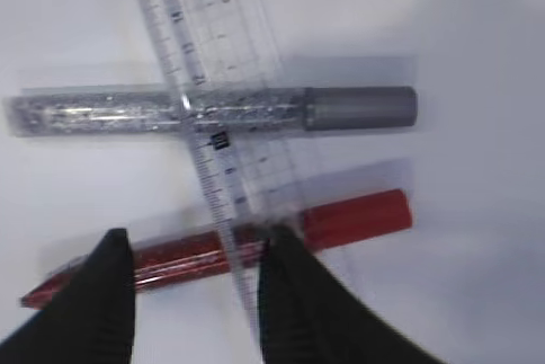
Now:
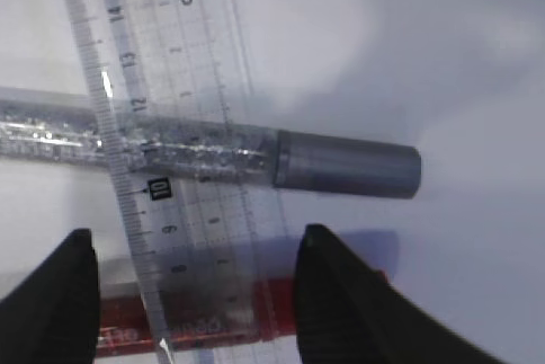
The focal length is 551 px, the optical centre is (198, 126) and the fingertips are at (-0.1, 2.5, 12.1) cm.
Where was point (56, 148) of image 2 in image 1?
[143, 121]
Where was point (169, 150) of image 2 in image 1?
[224, 111]
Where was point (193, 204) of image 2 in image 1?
[246, 149]
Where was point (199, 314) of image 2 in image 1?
[260, 235]
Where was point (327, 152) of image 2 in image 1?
[343, 99]
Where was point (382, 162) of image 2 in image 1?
[385, 99]
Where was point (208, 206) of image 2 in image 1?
[258, 149]
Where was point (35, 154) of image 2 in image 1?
[128, 128]
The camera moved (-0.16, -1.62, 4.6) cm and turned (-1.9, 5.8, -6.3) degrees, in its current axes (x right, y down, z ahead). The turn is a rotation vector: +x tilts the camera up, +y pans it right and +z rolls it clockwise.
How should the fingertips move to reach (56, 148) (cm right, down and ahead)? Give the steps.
Same point in image 1: (143, 121)
Lens distortion: small
Corrected for the turn = (143, 121) rotated by (1.9, -5.8, 6.3) degrees = (88, 93)
Shift in y = 93 − 148 = -55 px
Pixels from centre = 93 − 126 = -33 px
Depth = (focal length × move down − pixels from centre × move ahead) ÷ shift = (551 × (-1.62) − (-33) × 4.6) ÷ (-55) = (-892.62 − (-151.8)) ÷ (-55) = -740.82 ÷ (-55) = 13.5 cm
Right of the camera = (x − centre x) × depth ÷ focal length = (56 − 198) × 13.5 ÷ 551 = -3.5 cm
Down from the camera = (y − centre y) × depth ÷ focal length = (148 − 126) × 13.5 ÷ 551 = 0.5 cm
Offset = (right, down, depth) − fingertips = (-3.5, 0.5, 13.5) − (-0.1, 2.5, 12.1) = (-3.4, -2.0, 1.4) cm
Between the fingers? no
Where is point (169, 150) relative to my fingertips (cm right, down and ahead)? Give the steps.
Same point in image 1: (224, 111)
Lens distortion: small
Corrected for the turn = (224, 111) rotated by (1.9, -5.8, 6.3) degrees = (171, 93)
Shift in y = 93 − 150 = -57 px
Pixels from centre = 93 − 126 = -33 px
Depth = (focal length × move down − pixels from centre × move ahead) ÷ shift = (551 × (-1.62) − (-33) × 4.6) ÷ (-57) = (-892.62 − (-151.8)) ÷ (-57) = -740.82 ÷ (-57) = 13.0 cm
Right of the camera = (x − centre x) × depth ÷ focal length = (169 − 198) × 13.0 ÷ 551 = -0.7 cm
Down from the camera = (y − centre y) × depth ÷ focal length = (150 − 126) × 13.0 ÷ 551 = 0.6 cm
Offset = (right, down, depth) − fingertips = (-0.7, 0.6, 13.0) − (-0.1, 2.5, 12.1) = (-0.6, -1.9, 0.9) cm
Between the fingers? no
